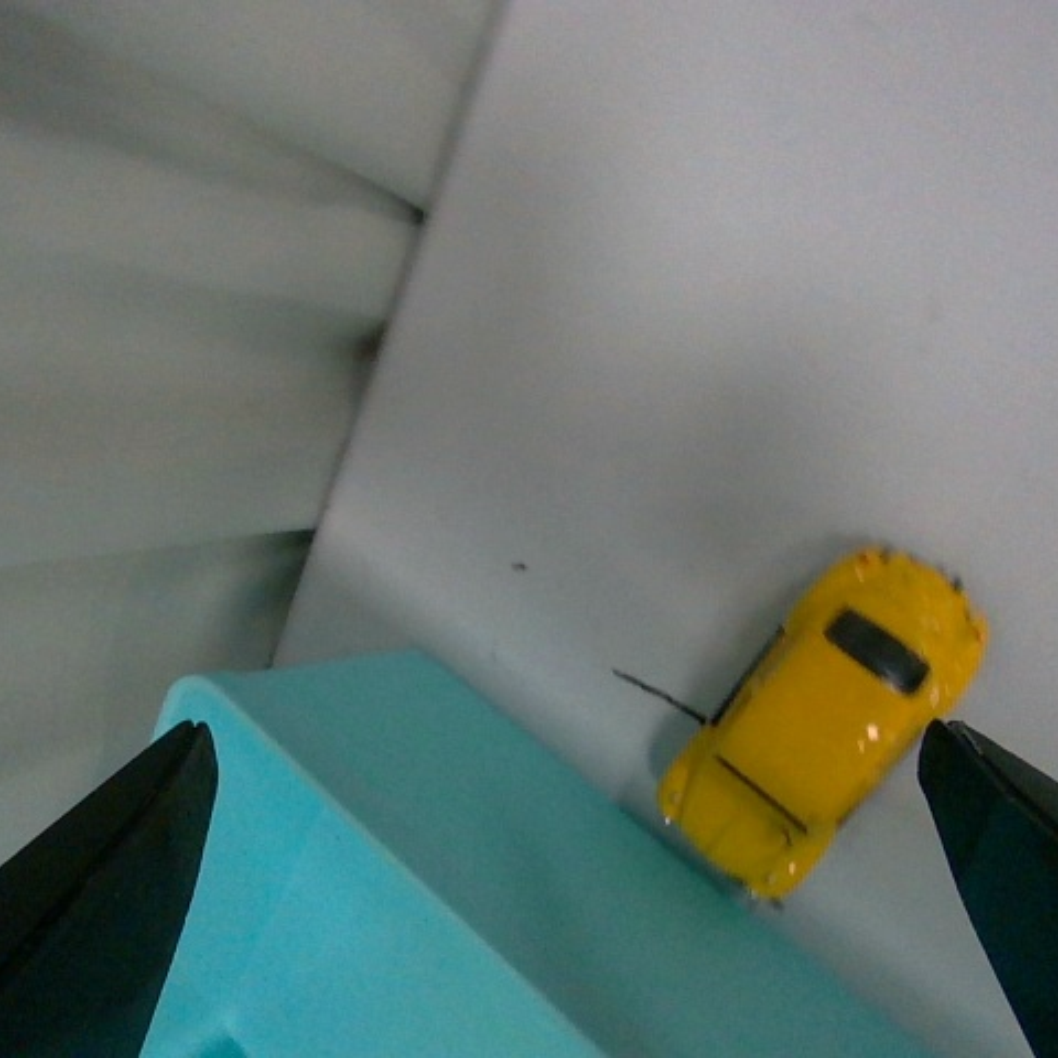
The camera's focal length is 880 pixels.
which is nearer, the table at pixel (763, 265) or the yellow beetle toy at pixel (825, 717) The yellow beetle toy, it seems.
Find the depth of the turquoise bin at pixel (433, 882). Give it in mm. Maybe 208 mm.
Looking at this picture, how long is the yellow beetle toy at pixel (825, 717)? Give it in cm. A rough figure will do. Somewhere around 10 cm.
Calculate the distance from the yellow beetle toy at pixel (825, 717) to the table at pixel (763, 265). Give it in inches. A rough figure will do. I'd say 5 in.
